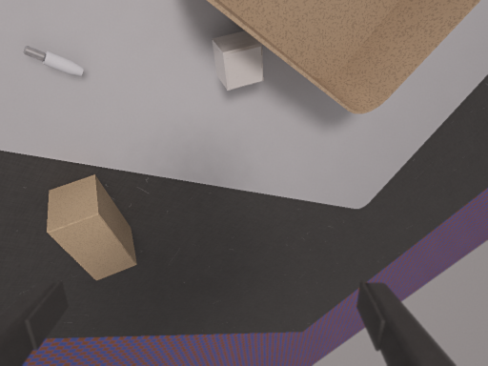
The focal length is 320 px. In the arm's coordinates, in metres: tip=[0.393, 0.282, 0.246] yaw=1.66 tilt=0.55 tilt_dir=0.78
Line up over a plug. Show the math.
Plug: pixel (54, 61)
Going straight down, the gripper lands at: (129, 45)
Error right in the picture: about -0.045 m
Error up in the picture: about 0.000 m
Picture right, in the arm's axes = (cos(yaw), sin(yaw)) = (cos(1.66), sin(1.66)) = (-0.089, 0.996)
Picture up, in the arm's axes = (-sin(yaw), cos(yaw)) = (-0.996, -0.089)
Move = error right * picture right + error up * picture up = -0.045 * (-0.089, 0.996) + 0.000 * (-0.996, -0.089) = (0.004, -0.045) m
Goal = tip + move = (0.393, 0.282) + (0.004, -0.045) = (0.397, 0.237) m
Length of the move = sqrt(0.004^2 + (-0.045)^2) = 0.045 m
Lined up before moving (within 0.02 m)? 0.045 >= 0.02, so no
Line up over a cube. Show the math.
Cube: pixel (238, 59)
Going straight down, the gripper lands at: (129, 45)
Error right in the picture: about 0.067 m
Error up in the picture: about -0.010 m
Picture right, in the arm's axes = (cos(yaw), sin(yaw)) = (cos(1.66), sin(1.66)) = (-0.089, 0.996)
Picture up, in the arm's axes = (-sin(yaw), cos(yaw)) = (-0.996, -0.089)
Move = error right * picture right + error up * picture up = 0.067 * (-0.089, 0.996) + (-0.010) * (-0.996, -0.089) = (0.004, 0.068) m
Goal = tip + move = (0.393, 0.282) + (0.004, 0.068) = (0.397, 0.350) m
Length of the move = sqrt(0.004^2 + 0.068^2) = 0.068 m
Lined up before moving (within 0.02 m)? 0.068 >= 0.02, so no
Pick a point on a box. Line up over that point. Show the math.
Box: pixel (91, 228)
Going straight down, the gripper lands at: (129, 45)
Error right in the picture: about -0.062 m
Error up in the picture: about -0.113 m
Picture right, in the arm's axes = (cos(yaw), sin(yaw)) = (cos(1.66), sin(1.66)) = (-0.089, 0.996)
Picture up, in the arm's axes = (-sin(yaw), cos(yaw)) = (-0.996, -0.089)
Move = error right * picture right + error up * picture up = -0.062 * (-0.089, 0.996) + (-0.113) * (-0.996, -0.089) = (0.118, -0.052) m
Goal = tip + move = (0.393, 0.282) + (0.118, -0.052) = (0.511, 0.230) m
Length of the move = sqrt(0.118^2 + (-0.052)^2) = 0.129 m
Lined up before moving (within 0.02 m)? 0.129 >= 0.02, so no
